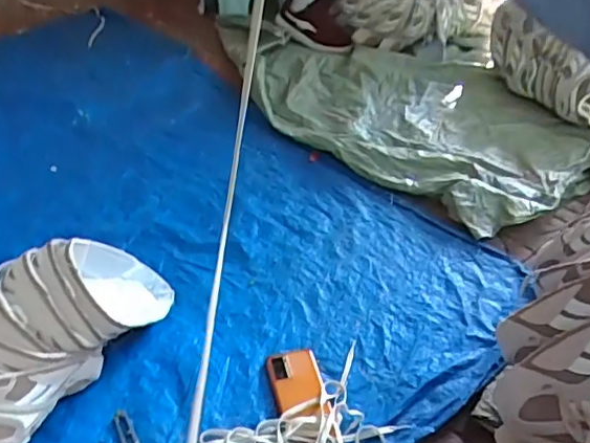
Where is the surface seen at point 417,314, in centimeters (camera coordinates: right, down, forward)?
(20.8, 15.9, 101.3)

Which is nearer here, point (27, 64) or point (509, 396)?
point (509, 396)

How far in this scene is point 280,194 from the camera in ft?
4.152

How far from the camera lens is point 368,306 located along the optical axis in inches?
40.73

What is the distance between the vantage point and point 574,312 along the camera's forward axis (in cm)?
60.9

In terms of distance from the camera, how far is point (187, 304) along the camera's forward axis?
39.86 inches

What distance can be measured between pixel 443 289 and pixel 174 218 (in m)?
0.538

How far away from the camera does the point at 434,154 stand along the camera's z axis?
1.310 m

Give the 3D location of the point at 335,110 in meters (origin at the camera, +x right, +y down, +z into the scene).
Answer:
(0.101, -0.274, 1.477)

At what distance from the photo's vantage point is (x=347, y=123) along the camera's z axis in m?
1.430

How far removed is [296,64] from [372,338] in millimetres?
862

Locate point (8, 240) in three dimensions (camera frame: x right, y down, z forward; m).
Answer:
(-0.558, 0.037, 1.143)

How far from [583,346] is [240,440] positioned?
0.473m

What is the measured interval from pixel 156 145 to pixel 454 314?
2.622ft

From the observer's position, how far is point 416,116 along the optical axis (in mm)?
1463

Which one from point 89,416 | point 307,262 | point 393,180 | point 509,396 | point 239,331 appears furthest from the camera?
point 393,180

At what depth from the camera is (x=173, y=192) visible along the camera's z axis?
125.7 centimetres

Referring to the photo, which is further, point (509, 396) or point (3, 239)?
point (3, 239)

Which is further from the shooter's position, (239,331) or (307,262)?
(307,262)

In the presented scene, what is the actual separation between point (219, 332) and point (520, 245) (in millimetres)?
593

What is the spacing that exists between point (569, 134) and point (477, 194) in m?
0.353

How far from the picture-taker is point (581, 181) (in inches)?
49.85

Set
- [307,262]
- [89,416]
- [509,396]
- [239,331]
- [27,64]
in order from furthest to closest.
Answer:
[27,64], [307,262], [239,331], [89,416], [509,396]
